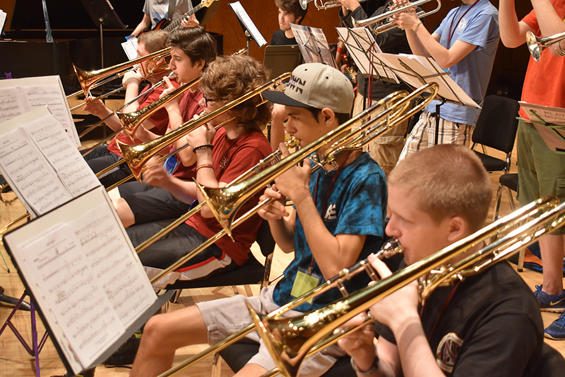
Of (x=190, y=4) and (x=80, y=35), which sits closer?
(x=190, y=4)

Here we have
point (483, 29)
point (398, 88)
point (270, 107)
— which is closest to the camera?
point (270, 107)

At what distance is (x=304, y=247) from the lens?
1.60m

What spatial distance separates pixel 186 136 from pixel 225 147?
0.58 ft

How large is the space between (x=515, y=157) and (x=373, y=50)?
3.21 m

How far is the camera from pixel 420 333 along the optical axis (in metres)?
0.97

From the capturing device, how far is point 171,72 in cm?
339

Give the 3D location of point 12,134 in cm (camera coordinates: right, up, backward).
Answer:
(-77, 16, -138)

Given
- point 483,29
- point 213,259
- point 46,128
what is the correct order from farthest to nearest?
point 483,29 > point 213,259 > point 46,128

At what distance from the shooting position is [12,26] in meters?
5.73

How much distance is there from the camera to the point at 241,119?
7.01 ft

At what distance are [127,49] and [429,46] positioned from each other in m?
2.44

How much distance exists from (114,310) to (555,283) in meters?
2.34

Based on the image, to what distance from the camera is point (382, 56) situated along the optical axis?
8.51 ft

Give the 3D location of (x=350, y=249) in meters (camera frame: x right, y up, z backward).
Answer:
(0.20, -0.18, -1.41)

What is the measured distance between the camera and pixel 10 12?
7020mm

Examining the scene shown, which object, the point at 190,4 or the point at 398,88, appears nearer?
the point at 398,88

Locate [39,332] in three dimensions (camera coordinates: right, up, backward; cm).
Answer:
(-122, -72, -241)

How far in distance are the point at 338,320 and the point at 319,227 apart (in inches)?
22.1

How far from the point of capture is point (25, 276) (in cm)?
88

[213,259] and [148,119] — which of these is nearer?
[213,259]

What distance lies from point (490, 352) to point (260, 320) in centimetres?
46

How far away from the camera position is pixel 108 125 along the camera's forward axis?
10.2ft
